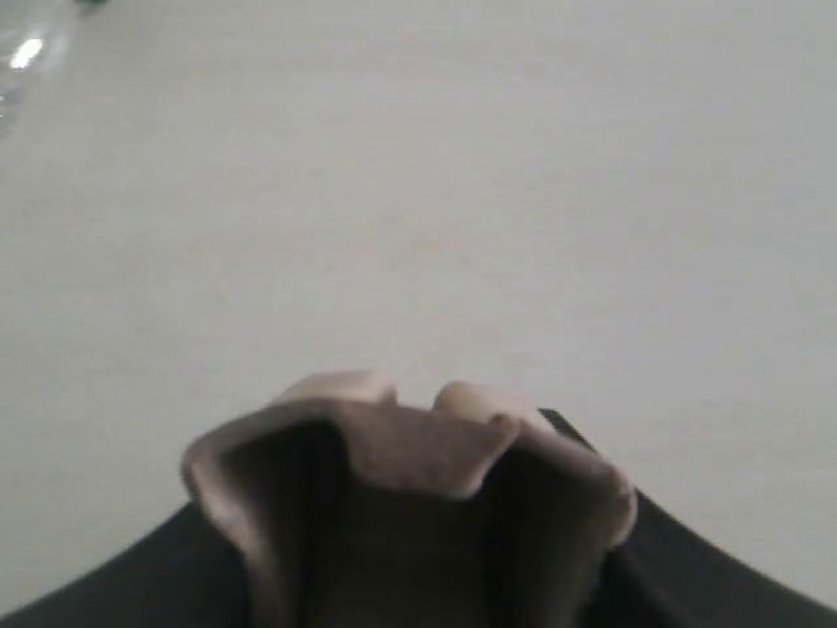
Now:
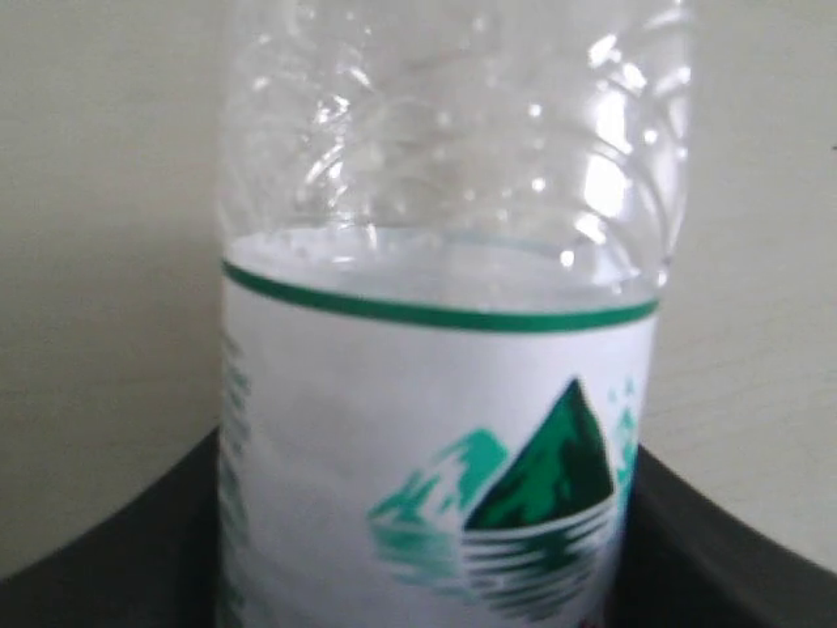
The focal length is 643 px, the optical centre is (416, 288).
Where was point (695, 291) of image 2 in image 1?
[63, 193]
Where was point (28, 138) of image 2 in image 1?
out of view
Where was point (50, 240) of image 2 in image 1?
out of view
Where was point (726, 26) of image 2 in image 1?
[68, 86]
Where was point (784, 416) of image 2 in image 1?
[109, 253]
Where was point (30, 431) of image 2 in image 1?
out of view
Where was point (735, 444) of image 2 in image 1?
[87, 265]
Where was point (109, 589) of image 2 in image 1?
on the gripper
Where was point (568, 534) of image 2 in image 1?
moved
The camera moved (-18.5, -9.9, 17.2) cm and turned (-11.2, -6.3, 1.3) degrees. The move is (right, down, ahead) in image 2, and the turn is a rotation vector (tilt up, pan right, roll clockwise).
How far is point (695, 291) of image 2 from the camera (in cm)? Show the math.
In image 1: (63, 193)
Lens distortion: small
With the camera's turn undone = (63, 193) rotated by (11.2, 6.3, -1.3) degrees = (133, 75)
Parallax in x = 133 - 695 = -562 px
Pixels from centre = 133 - 416 = -283 px
Depth = (focal length × move right - pixels from centre × move ahead) / parallax = (643 × (-18.5) - (-283) × 17.2) / (-562) = (-11895.5 - (-4867.6)) / (-562) = -7027.9 / (-562) = 12.5 cm
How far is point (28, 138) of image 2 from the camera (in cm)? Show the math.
In image 1: out of view, so can't triangulate
Depth ≈ 11.8 cm
